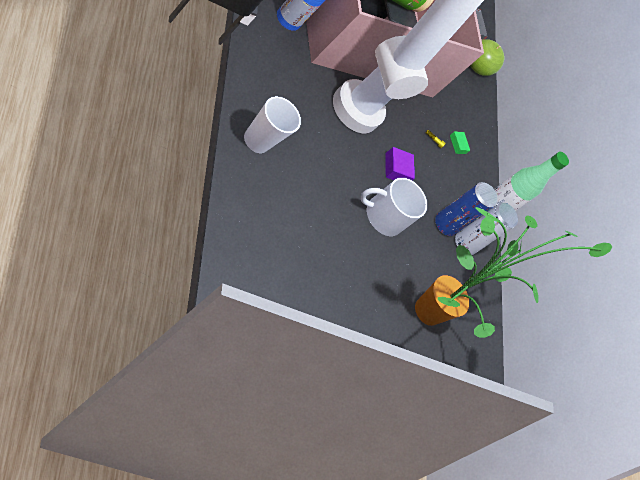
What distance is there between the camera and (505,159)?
3.124 meters

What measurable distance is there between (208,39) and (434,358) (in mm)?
1305

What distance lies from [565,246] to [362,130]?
25.86 inches

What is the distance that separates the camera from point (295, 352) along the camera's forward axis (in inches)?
80.34

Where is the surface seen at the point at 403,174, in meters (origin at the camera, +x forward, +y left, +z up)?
(2.373, -0.161, 0.126)

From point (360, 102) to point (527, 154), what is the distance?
0.813 metres

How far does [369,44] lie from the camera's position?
237.9cm

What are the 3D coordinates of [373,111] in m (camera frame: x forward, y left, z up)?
(2.374, -0.103, 0.248)

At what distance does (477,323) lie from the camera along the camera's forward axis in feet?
7.689

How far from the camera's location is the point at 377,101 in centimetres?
234.4

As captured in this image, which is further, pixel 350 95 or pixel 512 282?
pixel 512 282

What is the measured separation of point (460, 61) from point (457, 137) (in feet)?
0.526

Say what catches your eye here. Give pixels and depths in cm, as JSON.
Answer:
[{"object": "block", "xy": [459, 142], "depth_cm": 252.3}, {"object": "can", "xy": [466, 209], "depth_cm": 233.0}]

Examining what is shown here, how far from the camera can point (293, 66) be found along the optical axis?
2.381 m

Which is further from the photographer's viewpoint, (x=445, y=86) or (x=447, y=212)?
(x=445, y=86)

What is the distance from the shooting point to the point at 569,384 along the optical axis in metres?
2.607

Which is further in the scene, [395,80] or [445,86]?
[445,86]

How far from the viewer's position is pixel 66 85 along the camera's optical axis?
288.1cm
